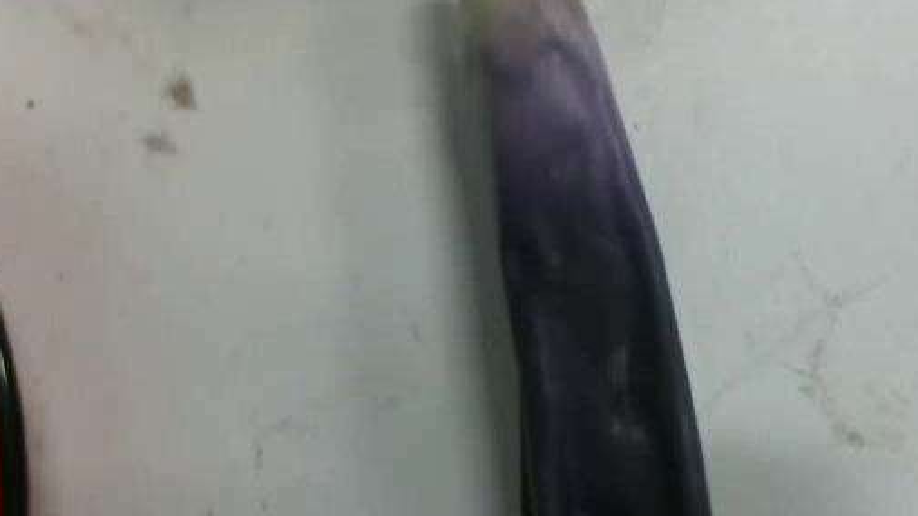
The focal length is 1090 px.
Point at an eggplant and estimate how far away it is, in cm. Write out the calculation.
Position in the image: (596, 382)
Opposite edges: (521, 377), (681, 356)
Span in pixels = sqrt((681 - 521)^2 + (377 - 356)^2) = 161 px
Real span ≈ 3.1 cm
Depth = focal length * real span / span in pixels = 1090 * 3.1 / 161 = 21.0 cm
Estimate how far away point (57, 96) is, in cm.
24.1
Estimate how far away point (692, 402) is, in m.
0.211
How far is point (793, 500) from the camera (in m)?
0.224
